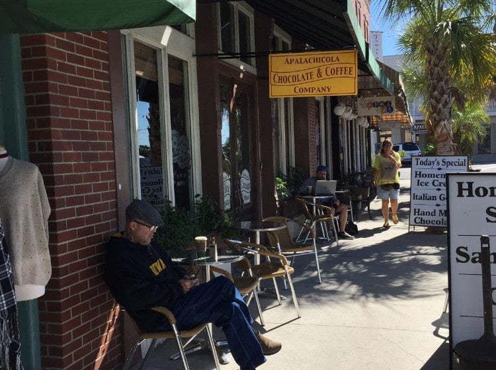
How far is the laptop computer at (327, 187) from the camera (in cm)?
971.9
